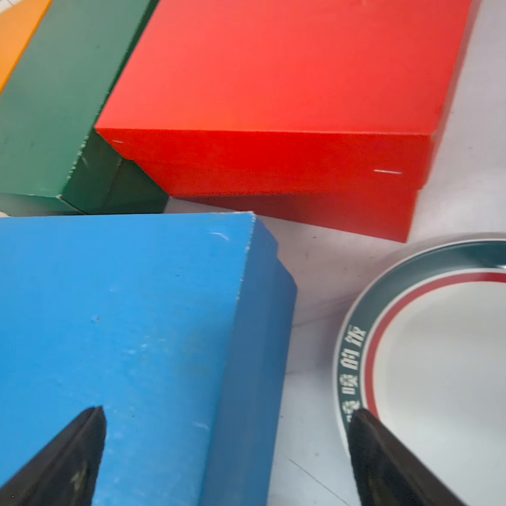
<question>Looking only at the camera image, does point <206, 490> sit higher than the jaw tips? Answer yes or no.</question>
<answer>No.</answer>
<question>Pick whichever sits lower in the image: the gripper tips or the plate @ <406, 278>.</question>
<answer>The gripper tips are lower in the image.</answer>
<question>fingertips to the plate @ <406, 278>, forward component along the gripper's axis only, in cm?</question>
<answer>I'd say 11.2 cm.</answer>
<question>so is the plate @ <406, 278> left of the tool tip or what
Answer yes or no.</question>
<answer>No</answer>
